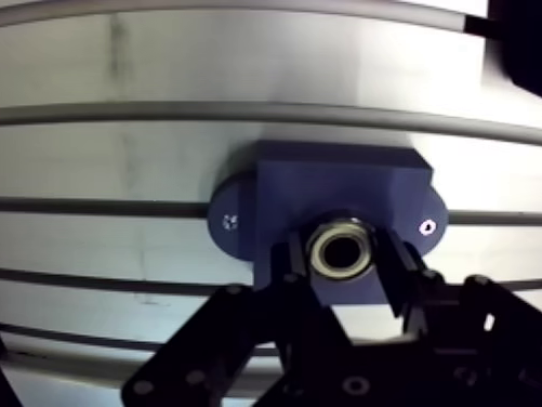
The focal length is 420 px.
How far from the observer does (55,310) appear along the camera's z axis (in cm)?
23.1

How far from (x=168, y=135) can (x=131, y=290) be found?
9.7cm

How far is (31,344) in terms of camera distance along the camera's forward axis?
0.248 m

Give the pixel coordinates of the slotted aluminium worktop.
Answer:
(82,152)

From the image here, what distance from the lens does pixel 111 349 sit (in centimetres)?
24.8

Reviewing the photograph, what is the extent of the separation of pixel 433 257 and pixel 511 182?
6.1 centimetres

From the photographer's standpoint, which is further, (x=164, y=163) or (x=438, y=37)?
(x=164, y=163)

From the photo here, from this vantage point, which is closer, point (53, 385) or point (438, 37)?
point (438, 37)

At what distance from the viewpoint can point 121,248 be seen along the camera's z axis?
0.210 meters

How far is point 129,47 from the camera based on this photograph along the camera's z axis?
0.532 ft

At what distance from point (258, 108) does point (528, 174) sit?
0.150 metres

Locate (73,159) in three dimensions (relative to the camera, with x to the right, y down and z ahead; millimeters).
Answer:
(-96, -22, 186)

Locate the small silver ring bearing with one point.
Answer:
(346, 248)

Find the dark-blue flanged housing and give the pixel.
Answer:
[339, 184]

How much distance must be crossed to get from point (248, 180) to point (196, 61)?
0.057 meters

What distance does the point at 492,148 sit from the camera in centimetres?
18.9

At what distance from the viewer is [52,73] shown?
16.5 centimetres

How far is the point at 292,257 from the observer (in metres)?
0.153

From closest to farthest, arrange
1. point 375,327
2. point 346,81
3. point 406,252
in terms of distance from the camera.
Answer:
point 406,252, point 346,81, point 375,327

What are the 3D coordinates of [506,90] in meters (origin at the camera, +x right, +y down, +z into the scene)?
(0.115, -0.056, 0.174)
